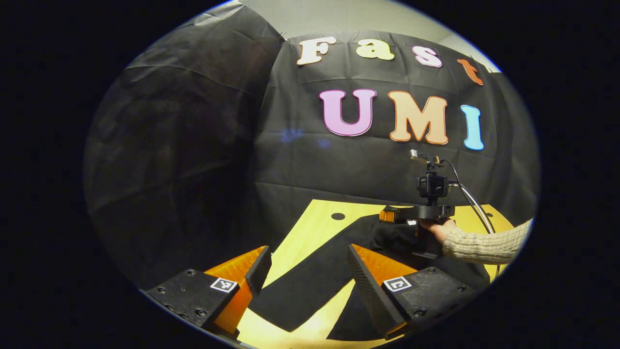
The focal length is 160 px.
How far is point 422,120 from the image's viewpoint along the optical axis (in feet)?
1.80

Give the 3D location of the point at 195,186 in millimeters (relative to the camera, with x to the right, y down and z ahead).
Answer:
(-369, 37, 398)

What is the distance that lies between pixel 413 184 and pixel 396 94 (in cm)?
52.0

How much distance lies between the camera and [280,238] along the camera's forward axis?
3.284 ft

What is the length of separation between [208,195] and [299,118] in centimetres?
65.3

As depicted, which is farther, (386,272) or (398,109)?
(398,109)

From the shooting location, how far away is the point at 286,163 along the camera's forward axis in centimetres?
86.9

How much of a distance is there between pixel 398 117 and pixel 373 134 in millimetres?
171

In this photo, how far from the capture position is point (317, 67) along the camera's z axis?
2.336 ft

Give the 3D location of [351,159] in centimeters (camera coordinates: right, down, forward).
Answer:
(21.2, -9.4, 74.5)

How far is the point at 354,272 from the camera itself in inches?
4.07

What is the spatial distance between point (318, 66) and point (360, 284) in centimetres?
105.7

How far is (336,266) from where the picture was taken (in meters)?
0.29

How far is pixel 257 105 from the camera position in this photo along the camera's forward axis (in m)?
0.74

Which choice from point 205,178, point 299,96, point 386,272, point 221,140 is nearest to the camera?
point 386,272

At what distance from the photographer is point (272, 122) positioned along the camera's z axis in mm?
838

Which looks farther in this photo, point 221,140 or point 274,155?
point 274,155

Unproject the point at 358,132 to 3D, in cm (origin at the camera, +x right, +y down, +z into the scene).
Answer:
(24.4, -24.7, 70.8)

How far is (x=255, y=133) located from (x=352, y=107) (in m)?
0.54

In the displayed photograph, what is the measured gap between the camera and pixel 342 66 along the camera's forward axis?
25.63 inches

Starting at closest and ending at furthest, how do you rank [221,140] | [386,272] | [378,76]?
[386,272] → [221,140] → [378,76]

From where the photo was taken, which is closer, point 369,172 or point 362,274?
point 362,274

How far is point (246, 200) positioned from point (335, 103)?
0.76 meters
